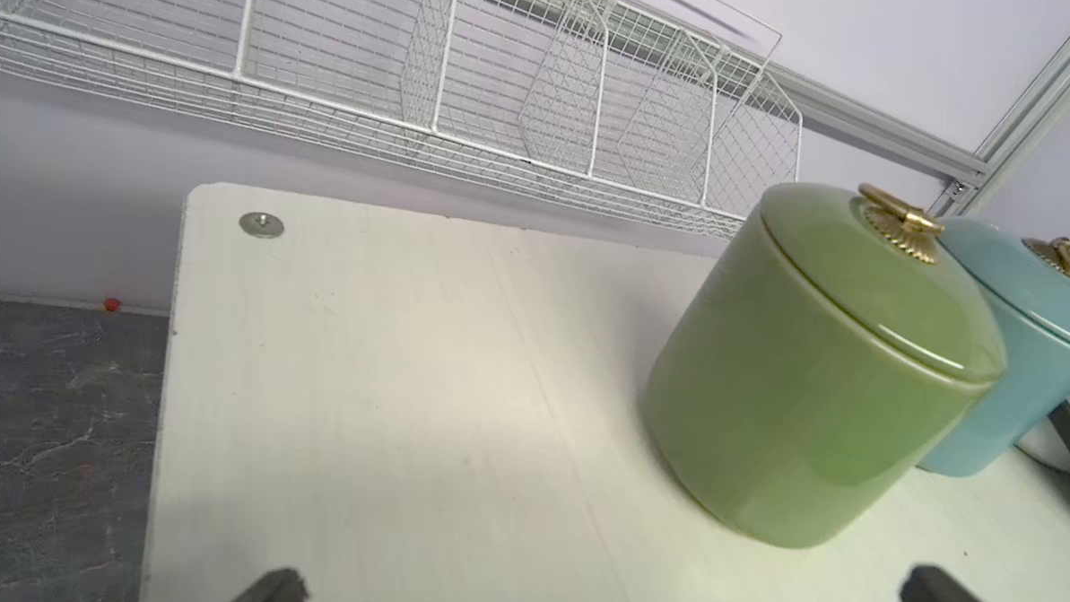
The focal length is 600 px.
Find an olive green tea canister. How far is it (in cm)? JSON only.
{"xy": [830, 354], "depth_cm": 14.9}
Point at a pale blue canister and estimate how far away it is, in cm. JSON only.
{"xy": [1045, 295], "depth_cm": 21.4}
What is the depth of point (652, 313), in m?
0.247
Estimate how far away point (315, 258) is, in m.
0.186
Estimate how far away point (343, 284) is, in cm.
18.3
